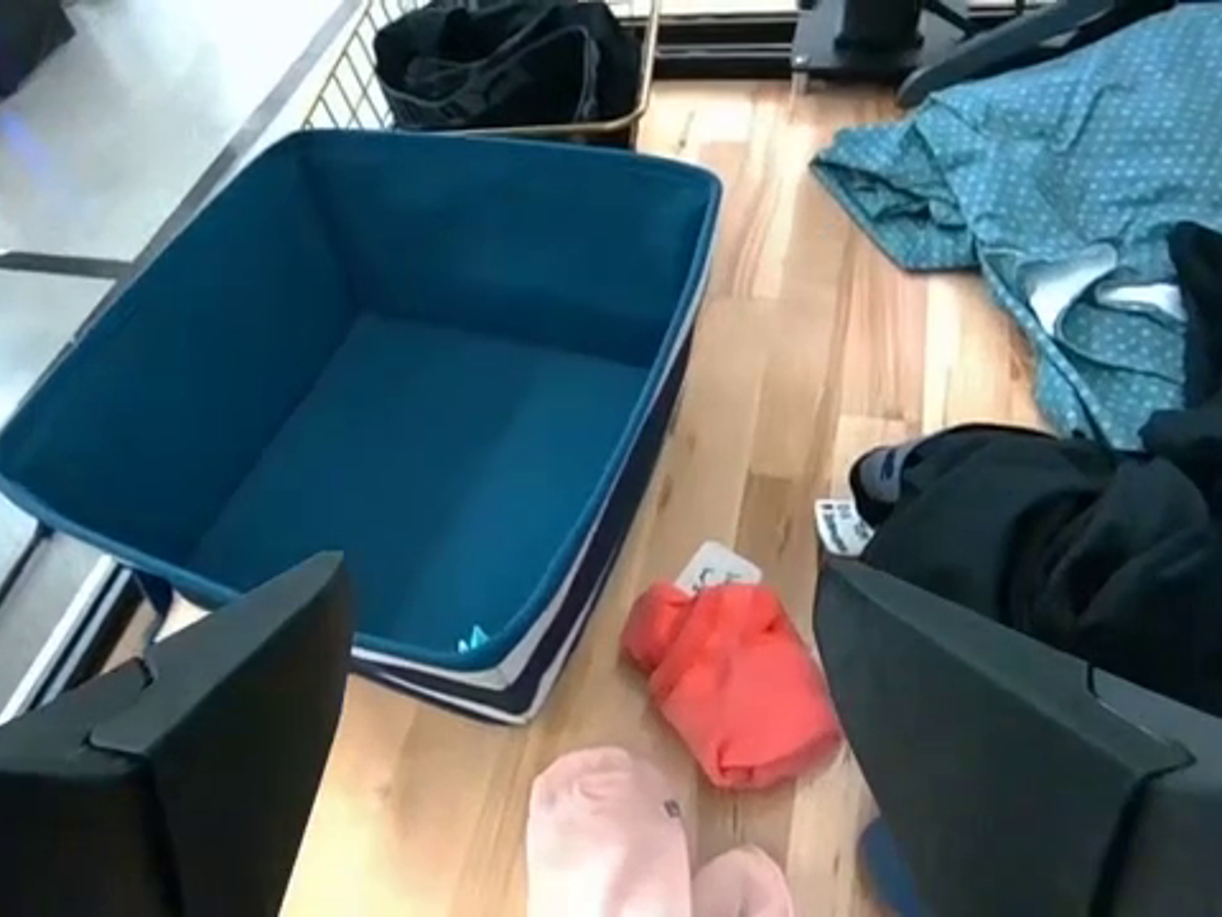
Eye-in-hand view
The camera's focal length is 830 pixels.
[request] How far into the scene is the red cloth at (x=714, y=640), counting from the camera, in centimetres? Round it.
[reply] 37
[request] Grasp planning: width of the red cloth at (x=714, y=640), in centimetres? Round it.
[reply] 7
